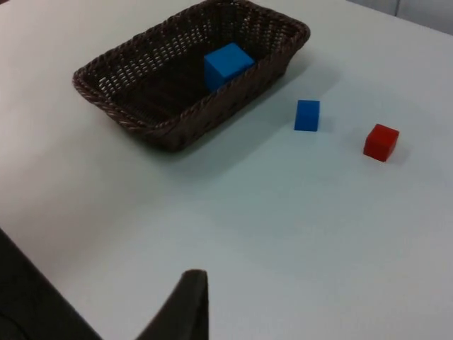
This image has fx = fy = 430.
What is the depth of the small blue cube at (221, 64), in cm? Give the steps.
Actual size ≈ 6.2 cm
Edges: (204, 77), (242, 51)
Size in pixels = √((242 − 204)² + (77 − 51)²) = 46 px
Depth = focal length × actual size / size in pixels = 430 × 6.2 / 46 = 58.0 cm
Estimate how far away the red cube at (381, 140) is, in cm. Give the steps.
Actual size ≈ 3.9 cm
Edges: (375, 158), (386, 126)
Size in pixels = √((386 − 375)² + (158 − 126)²) = 34 px
Depth = focal length × actual size / size in pixels = 430 × 3.9 / 34 = 49.3 cm
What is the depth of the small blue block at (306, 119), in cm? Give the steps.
Actual size ≈ 3.8 cm
Edges: (306, 130), (308, 100)
Size in pixels = √((308 − 306)² + (130 − 100)²) = 30 px
Depth = focal length × actual size / size in pixels = 430 × 3.8 / 30 = 54.5 cm
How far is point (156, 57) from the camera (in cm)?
63.4
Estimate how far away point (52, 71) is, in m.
0.686
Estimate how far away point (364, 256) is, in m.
0.437
